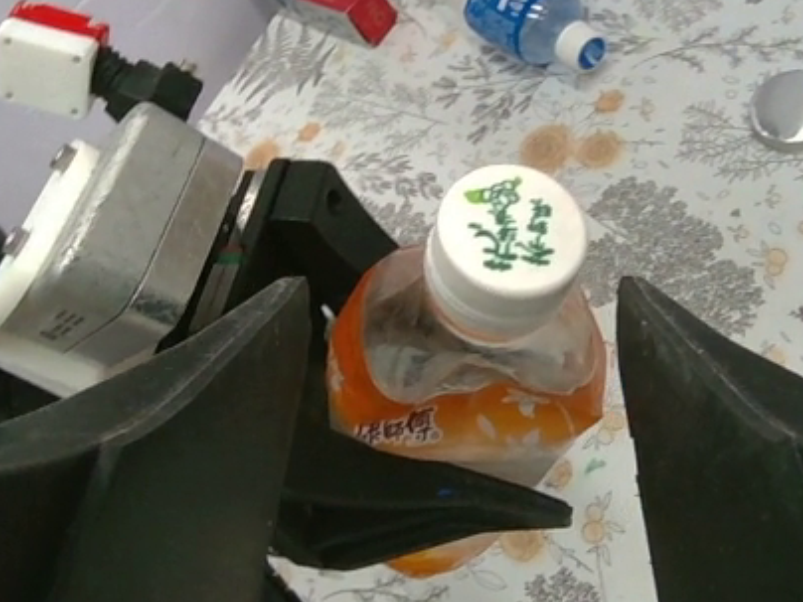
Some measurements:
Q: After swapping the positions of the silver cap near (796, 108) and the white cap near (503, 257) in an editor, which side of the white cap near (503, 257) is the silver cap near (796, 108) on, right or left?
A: left
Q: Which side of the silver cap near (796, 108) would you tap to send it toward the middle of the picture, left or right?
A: right
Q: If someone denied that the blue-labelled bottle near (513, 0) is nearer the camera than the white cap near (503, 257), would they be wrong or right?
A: right
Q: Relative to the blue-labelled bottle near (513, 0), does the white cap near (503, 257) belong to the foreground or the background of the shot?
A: the foreground
